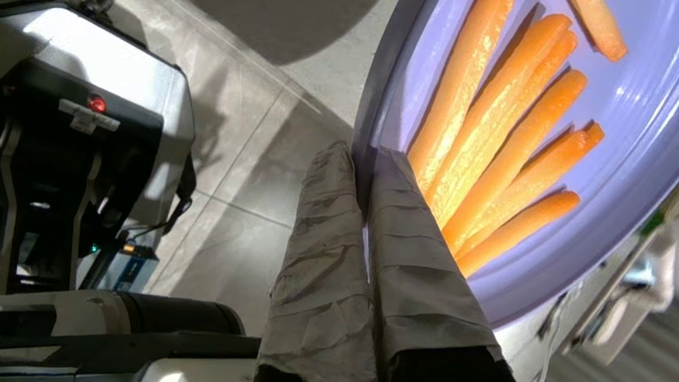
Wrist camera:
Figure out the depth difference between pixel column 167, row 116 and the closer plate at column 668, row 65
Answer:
Approx. 688 mm
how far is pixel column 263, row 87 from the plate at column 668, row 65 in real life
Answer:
Approx. 1112 mm
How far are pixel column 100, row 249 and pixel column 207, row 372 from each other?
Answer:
Approx. 609 mm
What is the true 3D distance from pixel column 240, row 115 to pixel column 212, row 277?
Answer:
Approx. 538 mm
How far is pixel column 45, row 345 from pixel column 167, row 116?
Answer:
Approx. 629 mm
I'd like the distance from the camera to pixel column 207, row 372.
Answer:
Approx. 420 mm
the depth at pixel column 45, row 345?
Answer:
Approx. 333 mm
